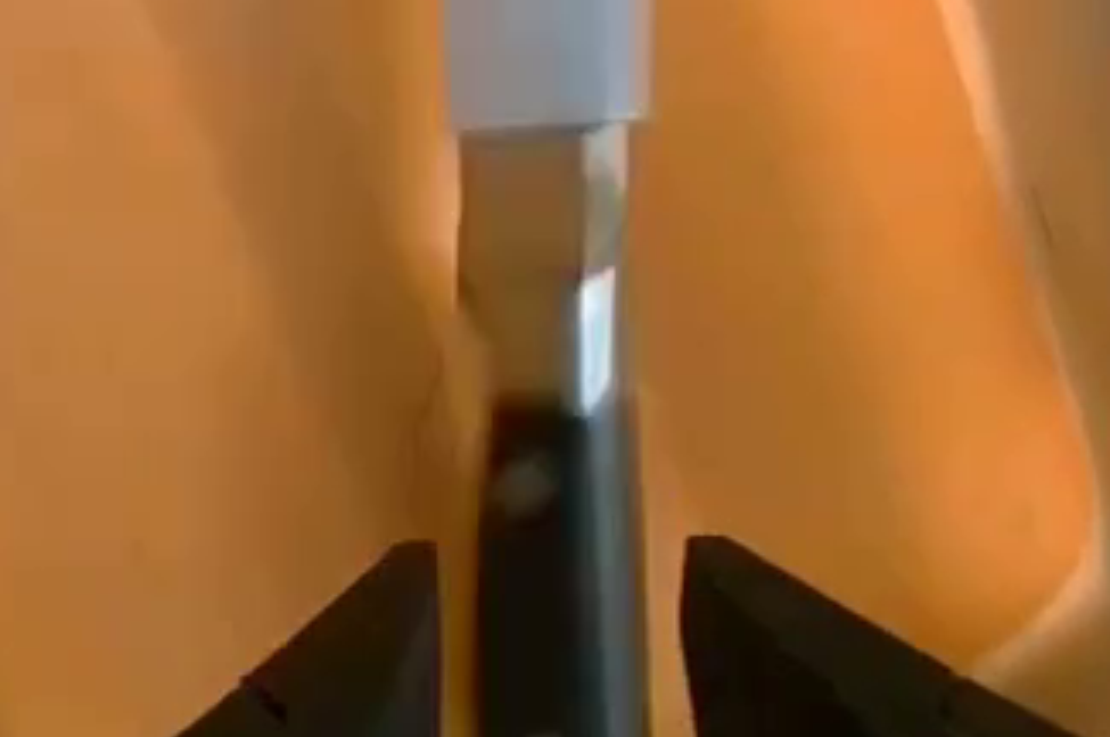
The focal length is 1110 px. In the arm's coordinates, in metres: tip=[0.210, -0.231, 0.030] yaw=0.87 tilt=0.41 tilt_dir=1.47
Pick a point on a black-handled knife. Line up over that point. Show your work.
Black-handled knife: pixel (548, 595)
Where the gripper would land: (545, 557)
Offset right in the image: about 0.000 m
Offset up in the image: about -0.004 m
Image right, in the arm's axes = (cos(yaw), sin(yaw)) = (cos(0.87), sin(0.87)) = (0.645, 0.764)
Image up, in the arm's axes = (-sin(yaw), cos(yaw)) = (-0.764, 0.645)
Move = offset right * image right + offset up * image up = 0.000 * (0.645, 0.764) + (-0.004) * (-0.764, 0.645) = (0.003, -0.003) m
New position = tip + move = (0.210, -0.231) + (0.003, -0.003) = (0.213, -0.234) m
Length of the move = sqrt(0.003^2 + (-0.003)^2) = 0.004 m
Lined up before moving (within 0.02 m)? 0.004 < 0.02, so yes
